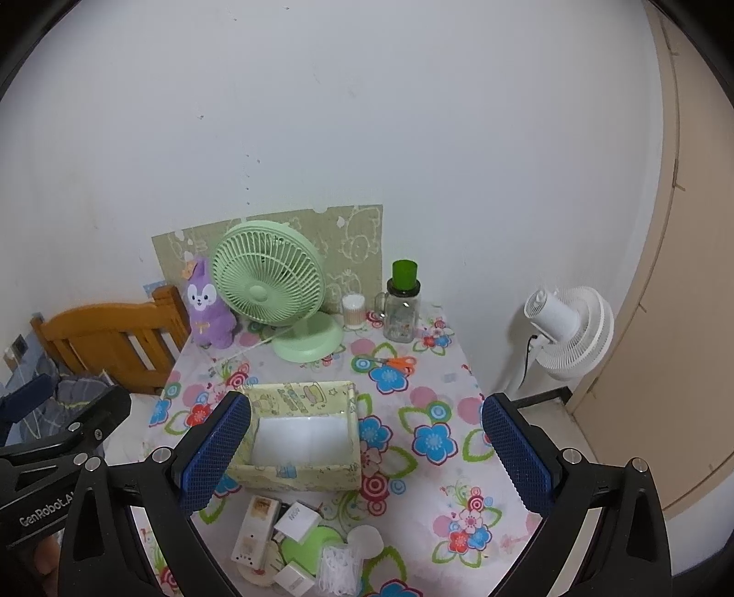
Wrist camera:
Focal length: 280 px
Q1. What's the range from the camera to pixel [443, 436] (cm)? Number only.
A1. 45

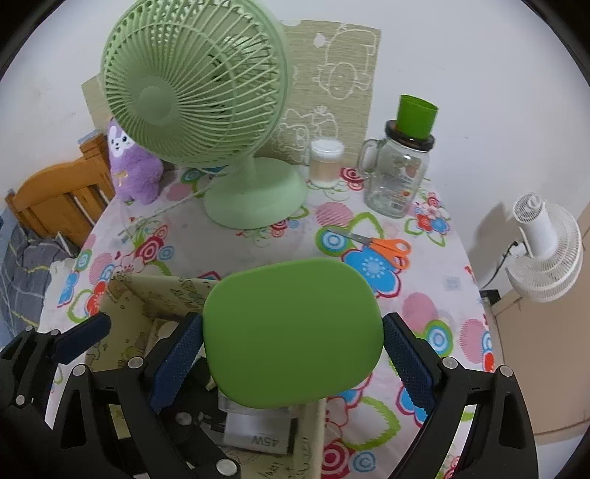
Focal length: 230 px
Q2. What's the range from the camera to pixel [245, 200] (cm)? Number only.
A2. 33

